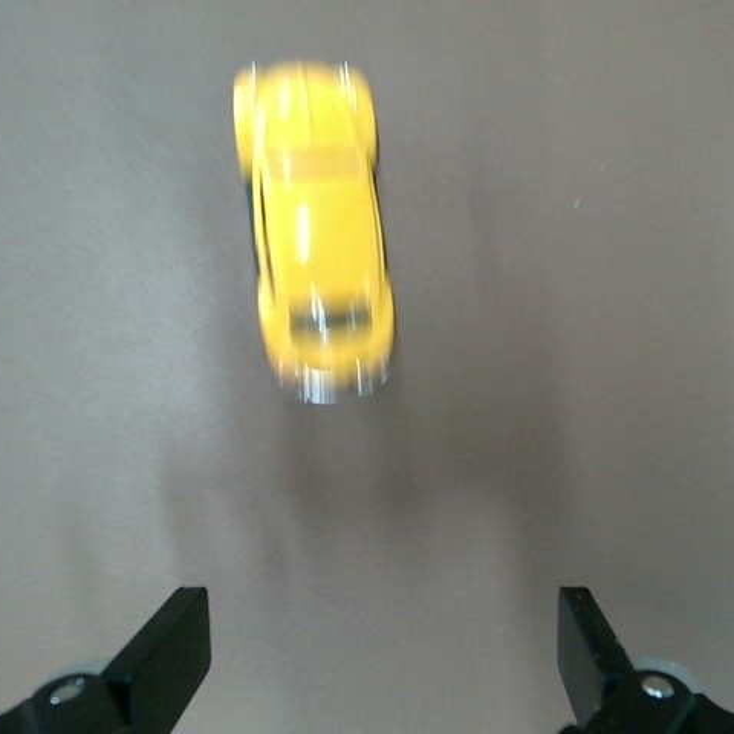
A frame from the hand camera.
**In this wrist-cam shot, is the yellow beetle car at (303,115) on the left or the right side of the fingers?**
left

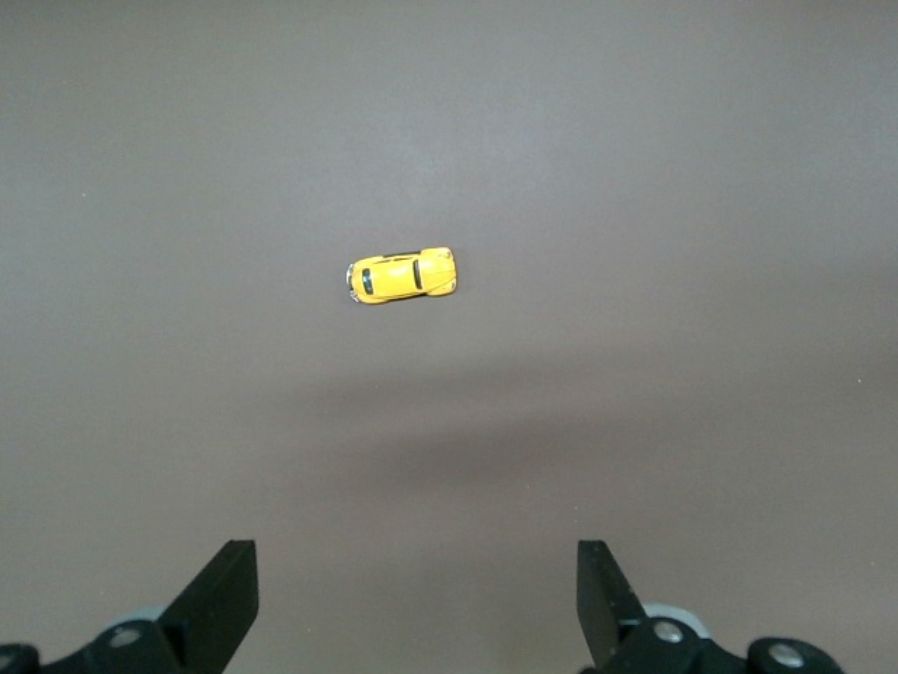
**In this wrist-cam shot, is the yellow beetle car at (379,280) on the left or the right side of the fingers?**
left

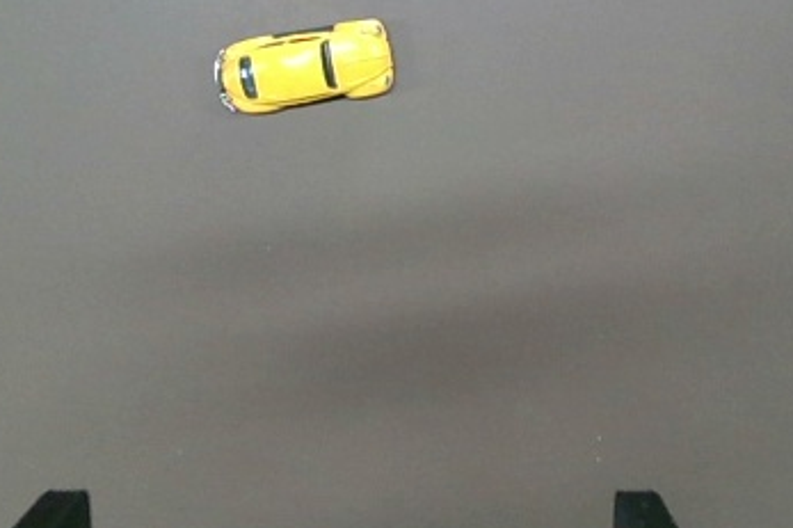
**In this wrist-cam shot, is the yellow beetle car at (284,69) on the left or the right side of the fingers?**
left

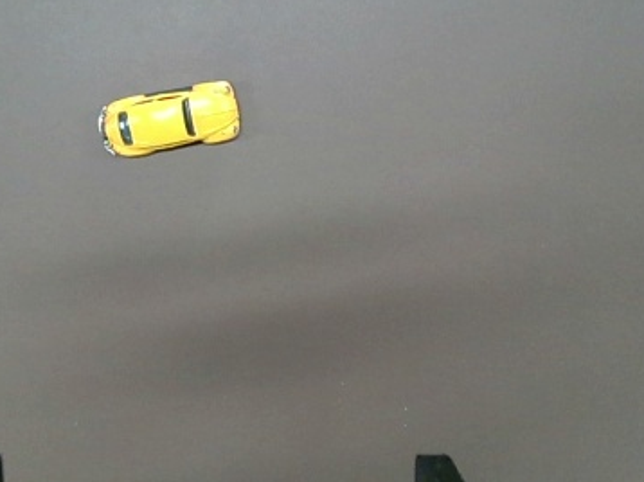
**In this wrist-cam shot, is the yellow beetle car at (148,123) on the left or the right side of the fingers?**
left

